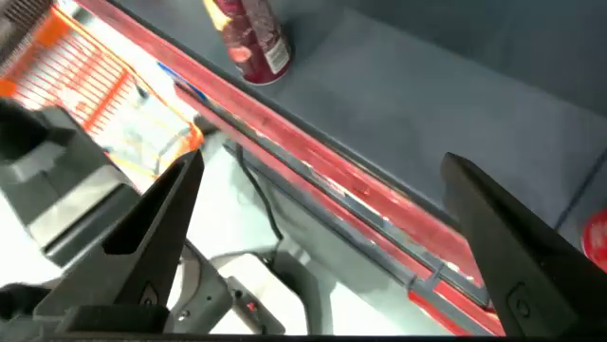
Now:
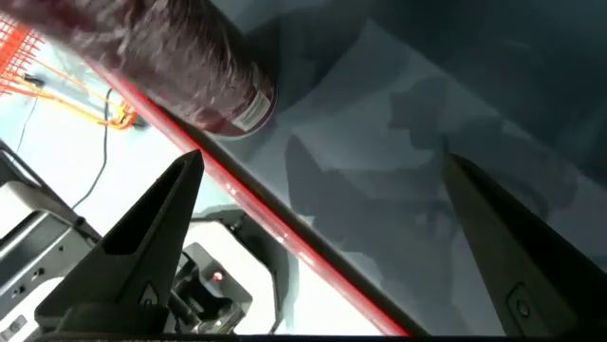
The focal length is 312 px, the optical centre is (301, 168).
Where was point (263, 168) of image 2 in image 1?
[280, 99]
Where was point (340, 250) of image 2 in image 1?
[336, 143]
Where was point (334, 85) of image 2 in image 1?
[325, 41]
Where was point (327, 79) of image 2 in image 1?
[321, 39]
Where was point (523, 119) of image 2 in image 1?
[457, 42]
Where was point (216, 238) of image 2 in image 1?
[251, 272]
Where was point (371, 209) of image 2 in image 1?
[356, 113]
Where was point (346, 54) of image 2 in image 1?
[332, 23]
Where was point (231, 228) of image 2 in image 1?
[265, 260]
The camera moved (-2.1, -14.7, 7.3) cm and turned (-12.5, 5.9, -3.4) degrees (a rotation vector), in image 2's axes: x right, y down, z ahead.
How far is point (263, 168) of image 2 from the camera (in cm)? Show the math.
Same point in image 1: (280, 99)
Lens distortion: small
Without the rotation = (280, 99) rotated by (12.5, -5.9, 3.4) degrees = (251, 19)
Disparity in y = 19 − 168 = -149 px
Pixels from centre = 19 − 168 = -149 px
Depth = (focal length × move down − pixels from centre × move ahead) ÷ disparity = (312 × (-14.7) − (-149) × 7.3) ÷ (-149) = (-4586.4 − (-1087.7)) ÷ (-149) = -3498.7 ÷ (-149) = 23.5 cm
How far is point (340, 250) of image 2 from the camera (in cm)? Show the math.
Same point in image 1: (336, 143)
Lens distortion: small
Without the rotation = (336, 143) rotated by (12.5, -5.9, 3.4) degrees = (308, 74)
Disparity in y = 74 − 250 = -176 px
Pixels from centre = 74 − 168 = -94 px
Depth = (focal length × move down − pixels from centre × move ahead) ÷ disparity = (312 × (-14.7) − (-94) × 7.3) ÷ (-176) = (-4586.4 − (-686.2)) ÷ (-176) = -3900.2 ÷ (-176) = 22.2 cm
